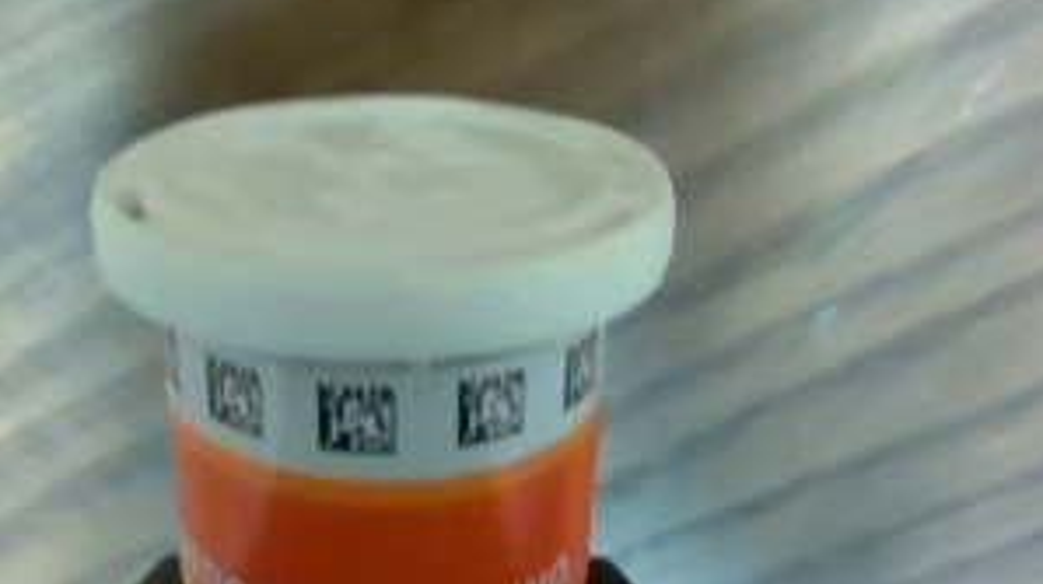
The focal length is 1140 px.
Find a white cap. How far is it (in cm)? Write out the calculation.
Pixel: (355, 229)
Edge pixels: (96, 227), (670, 227)
Size in pixels = 670 − 96 = 574 px
Actual size ≈ 3.7 cm
Depth = focal length × actual size / size in pixels = 1140 × 3.7 / 574 = 7.3 cm
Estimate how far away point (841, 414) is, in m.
0.130
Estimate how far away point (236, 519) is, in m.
0.073
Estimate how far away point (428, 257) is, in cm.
6.7
